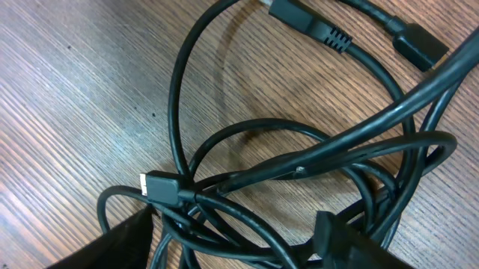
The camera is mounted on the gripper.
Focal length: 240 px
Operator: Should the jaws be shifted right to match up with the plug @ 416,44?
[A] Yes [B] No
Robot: A
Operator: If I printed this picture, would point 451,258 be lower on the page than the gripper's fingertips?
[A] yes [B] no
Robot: A
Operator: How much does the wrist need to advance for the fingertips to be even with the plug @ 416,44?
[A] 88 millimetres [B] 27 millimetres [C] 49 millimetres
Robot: C
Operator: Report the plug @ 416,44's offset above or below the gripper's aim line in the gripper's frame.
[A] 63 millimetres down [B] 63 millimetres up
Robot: B
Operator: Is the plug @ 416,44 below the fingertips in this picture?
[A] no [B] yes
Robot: A
